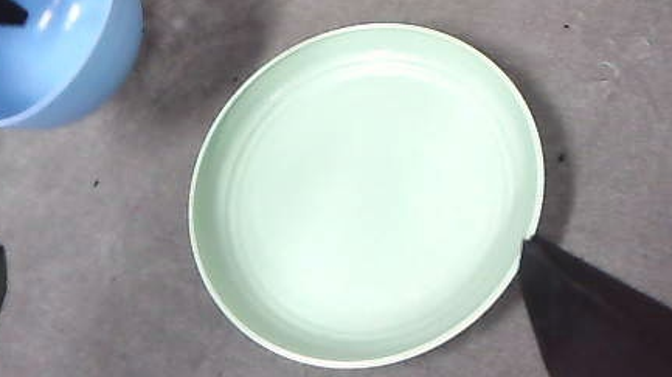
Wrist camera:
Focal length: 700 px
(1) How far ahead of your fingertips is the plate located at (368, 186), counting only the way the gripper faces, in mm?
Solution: 246 millimeters
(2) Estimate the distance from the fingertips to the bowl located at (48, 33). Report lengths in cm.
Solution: 41.8 centimeters
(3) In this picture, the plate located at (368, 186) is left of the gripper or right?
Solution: right
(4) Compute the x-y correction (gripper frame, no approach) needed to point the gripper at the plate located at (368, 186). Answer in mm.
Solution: 60 millimeters right / 122 millimeters down
